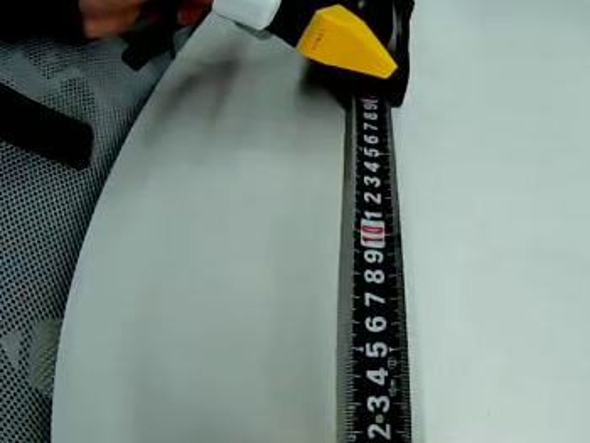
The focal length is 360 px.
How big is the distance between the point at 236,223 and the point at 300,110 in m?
0.089

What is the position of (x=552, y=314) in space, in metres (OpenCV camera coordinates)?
(0.113, 0.038, 0.125)

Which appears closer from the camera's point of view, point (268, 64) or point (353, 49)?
point (353, 49)

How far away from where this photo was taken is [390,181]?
0.156 meters

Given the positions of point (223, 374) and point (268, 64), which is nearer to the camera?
point (223, 374)

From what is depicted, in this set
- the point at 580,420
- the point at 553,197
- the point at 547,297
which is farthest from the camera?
the point at 553,197

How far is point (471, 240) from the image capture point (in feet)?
0.502

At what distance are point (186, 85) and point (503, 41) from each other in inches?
10.51

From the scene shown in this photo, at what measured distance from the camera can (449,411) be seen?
0.115 m

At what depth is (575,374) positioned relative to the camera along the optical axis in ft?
0.352

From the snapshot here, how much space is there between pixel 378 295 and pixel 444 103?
14.8cm

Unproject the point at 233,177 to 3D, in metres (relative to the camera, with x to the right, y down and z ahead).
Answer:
(-0.036, -0.026, 0.205)

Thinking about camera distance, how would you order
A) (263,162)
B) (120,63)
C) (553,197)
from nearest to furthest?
(553,197), (263,162), (120,63)

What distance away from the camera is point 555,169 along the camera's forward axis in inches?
6.50

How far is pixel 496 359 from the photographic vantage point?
4.78 inches

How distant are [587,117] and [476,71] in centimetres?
8.8

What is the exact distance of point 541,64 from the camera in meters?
0.220

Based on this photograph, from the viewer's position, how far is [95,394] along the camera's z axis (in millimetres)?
154

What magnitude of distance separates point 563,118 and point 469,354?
0.588 feet

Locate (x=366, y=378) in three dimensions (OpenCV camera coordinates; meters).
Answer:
(0.023, 0.052, 0.108)

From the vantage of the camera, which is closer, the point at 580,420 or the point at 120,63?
the point at 580,420

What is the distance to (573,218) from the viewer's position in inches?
5.78

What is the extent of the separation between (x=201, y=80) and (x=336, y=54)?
15.4 cm
